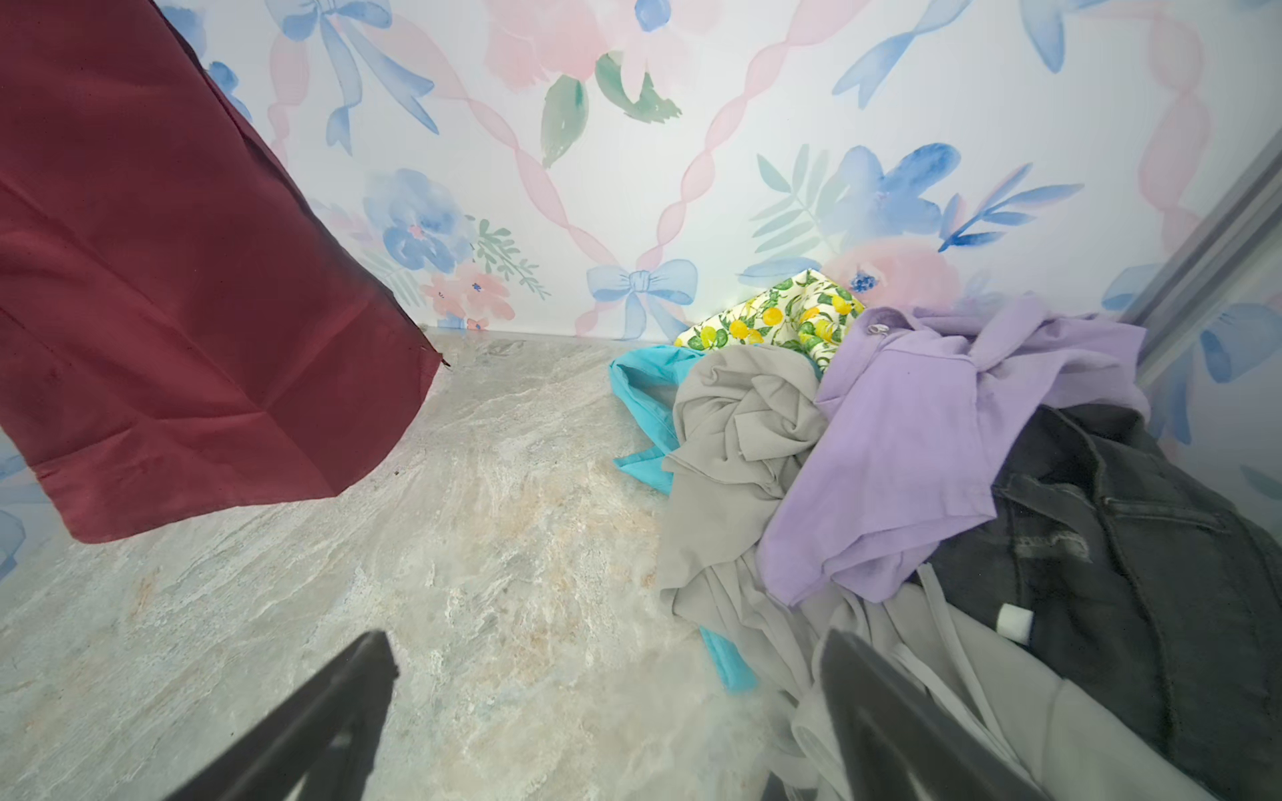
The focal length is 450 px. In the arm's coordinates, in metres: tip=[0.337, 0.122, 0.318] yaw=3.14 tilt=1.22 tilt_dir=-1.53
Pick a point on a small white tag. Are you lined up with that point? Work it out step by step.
Small white tag: pixel (1012, 627)
Where the gripper would land if it went straight down: (656, 790)
Offset right in the picture ≈ 0.221 m
Offset up in the picture ≈ 0.059 m
Picture right, in the arm's axes = (cos(yaw), sin(yaw)) = (cos(3.14), sin(3.14)) = (-1.000, 0.002)
Picture up, in the arm's axes = (-sin(yaw), cos(yaw)) = (-0.002, -1.000)
Move = offset right × picture right + offset up × picture up = 0.221 × (-1.000, 0.002) + 0.059 × (-0.002, -1.000) = (-0.221, -0.059) m
Target = tip + move = (0.337, 0.122) + (-0.221, -0.059) = (0.116, 0.063) m
Distance to move = √((-0.221)² + (-0.059)²) = 0.229 m
Lined up (within 0.02 m)? 0.229 ≥ 0.02, so no
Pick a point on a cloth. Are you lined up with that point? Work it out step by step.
Cloth: pixel (932, 390)
Where the gripper would land if it went straight down: (656, 790)
Offset right in the picture ≈ 0.209 m
Offset up in the picture ≈ 0.181 m
Picture right, in the arm's axes = (cos(yaw), sin(yaw)) = (cos(3.14), sin(3.14)) = (-1.000, 0.002)
Picture up, in the arm's axes = (-sin(yaw), cos(yaw)) = (-0.002, -1.000)
Move = offset right × picture right + offset up × picture up = 0.209 × (-1.000, 0.002) + 0.181 × (-0.002, -1.000) = (-0.209, -0.181) m
Target = tip + move = (0.337, 0.122) + (-0.209, -0.181) = (0.128, -0.059) m
Distance to move = √((-0.209)² + (-0.181)²) = 0.276 m
Lined up (within 0.02 m)? 0.276 ≥ 0.02, so no
